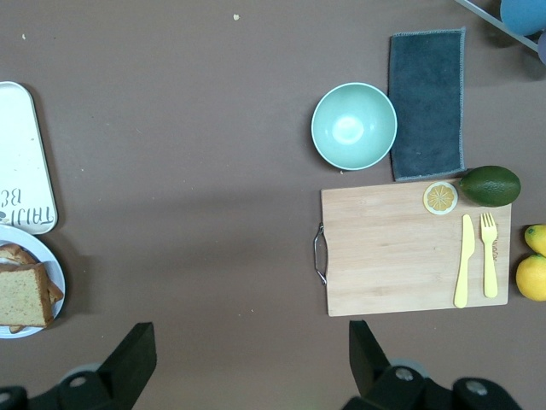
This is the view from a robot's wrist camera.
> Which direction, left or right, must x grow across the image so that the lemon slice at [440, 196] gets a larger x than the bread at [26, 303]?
right
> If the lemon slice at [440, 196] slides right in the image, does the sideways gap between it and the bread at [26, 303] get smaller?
no
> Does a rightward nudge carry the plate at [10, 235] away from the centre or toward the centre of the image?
toward the centre
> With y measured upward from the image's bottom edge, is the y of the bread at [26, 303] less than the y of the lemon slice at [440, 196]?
yes
